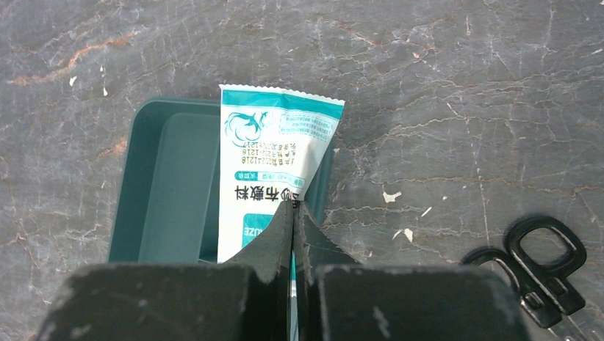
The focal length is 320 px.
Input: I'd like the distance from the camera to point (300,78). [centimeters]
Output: around 22.7 centimeters
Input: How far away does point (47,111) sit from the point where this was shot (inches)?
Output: around 12.3 inches
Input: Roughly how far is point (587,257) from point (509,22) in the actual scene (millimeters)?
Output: around 137 millimeters
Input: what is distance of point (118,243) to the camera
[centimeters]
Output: around 23.7 centimeters
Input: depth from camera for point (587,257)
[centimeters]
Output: around 16.6 centimeters
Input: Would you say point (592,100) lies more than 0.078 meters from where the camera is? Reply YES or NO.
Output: YES
